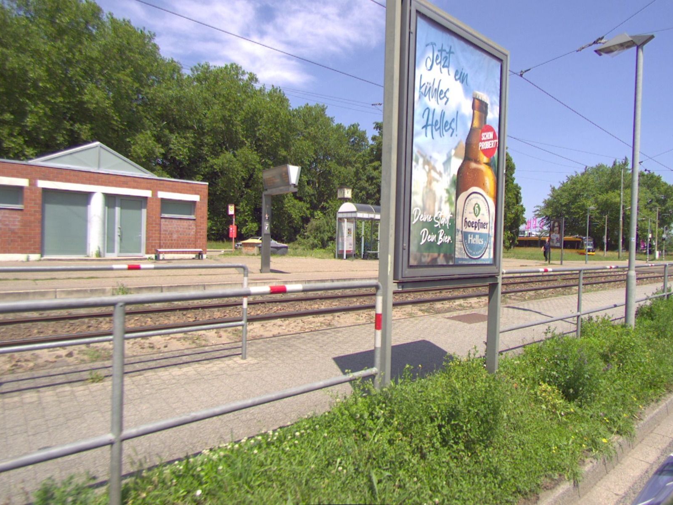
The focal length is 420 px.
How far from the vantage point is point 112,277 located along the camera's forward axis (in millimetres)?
11119

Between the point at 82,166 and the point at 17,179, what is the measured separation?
6.73 ft

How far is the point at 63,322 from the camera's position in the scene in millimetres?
6642

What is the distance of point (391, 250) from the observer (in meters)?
2.81

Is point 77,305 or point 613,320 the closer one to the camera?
point 613,320

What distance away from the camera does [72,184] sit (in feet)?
51.2

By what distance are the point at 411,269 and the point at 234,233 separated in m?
25.1

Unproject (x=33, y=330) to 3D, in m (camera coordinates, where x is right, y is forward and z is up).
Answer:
(-4.32, 6.10, -1.06)

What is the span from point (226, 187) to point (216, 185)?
329 inches

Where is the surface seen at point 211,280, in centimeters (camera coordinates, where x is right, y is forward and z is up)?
(-314, 1067, -69)

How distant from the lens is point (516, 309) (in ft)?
24.5

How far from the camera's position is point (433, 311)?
28.5 feet

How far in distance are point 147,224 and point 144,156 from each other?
105ft

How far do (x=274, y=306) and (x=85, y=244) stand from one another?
1135 centimetres

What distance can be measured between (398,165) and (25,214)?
53.9ft

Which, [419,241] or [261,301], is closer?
[419,241]

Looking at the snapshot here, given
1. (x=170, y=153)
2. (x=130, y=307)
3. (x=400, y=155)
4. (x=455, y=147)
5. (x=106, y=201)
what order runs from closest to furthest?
(x=400, y=155) → (x=455, y=147) → (x=130, y=307) → (x=106, y=201) → (x=170, y=153)

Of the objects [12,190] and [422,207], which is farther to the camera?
[12,190]

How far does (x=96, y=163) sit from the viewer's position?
1621 centimetres

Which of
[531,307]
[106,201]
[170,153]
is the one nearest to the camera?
[531,307]

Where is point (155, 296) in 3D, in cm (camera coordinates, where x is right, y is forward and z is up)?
(-384, 901, -90)

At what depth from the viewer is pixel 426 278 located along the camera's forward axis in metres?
3.05

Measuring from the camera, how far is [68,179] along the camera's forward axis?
612 inches
